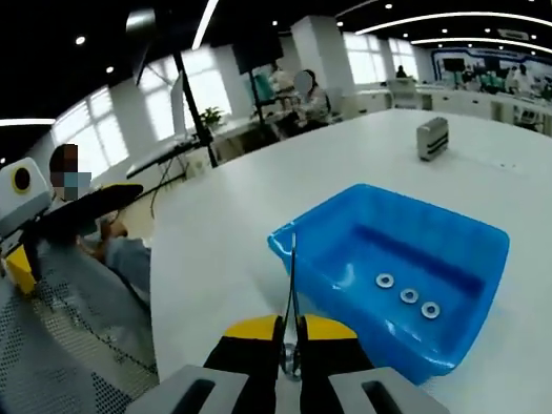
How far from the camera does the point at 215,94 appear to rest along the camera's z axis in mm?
3852

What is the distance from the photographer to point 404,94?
7.299 ft

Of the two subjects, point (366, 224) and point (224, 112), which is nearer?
point (366, 224)

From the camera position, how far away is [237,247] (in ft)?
0.91

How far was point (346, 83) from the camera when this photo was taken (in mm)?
3711

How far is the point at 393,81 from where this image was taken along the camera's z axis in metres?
2.28

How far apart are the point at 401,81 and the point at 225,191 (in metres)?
2.88

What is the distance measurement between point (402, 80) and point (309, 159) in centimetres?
270.4

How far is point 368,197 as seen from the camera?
0.21 metres

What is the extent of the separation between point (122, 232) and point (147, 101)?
3.63 meters

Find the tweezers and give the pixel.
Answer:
(293,273)

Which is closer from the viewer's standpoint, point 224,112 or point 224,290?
point 224,290

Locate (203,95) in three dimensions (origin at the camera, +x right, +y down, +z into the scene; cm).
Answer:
(-143.5, -216.7, 376.3)

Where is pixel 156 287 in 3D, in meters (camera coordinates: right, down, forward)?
(-0.156, 0.103, 0.243)

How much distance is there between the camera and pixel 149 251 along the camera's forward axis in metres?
0.76

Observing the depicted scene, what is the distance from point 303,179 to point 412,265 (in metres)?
0.28

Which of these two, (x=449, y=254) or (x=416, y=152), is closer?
(x=449, y=254)

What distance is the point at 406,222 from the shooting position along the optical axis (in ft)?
0.59
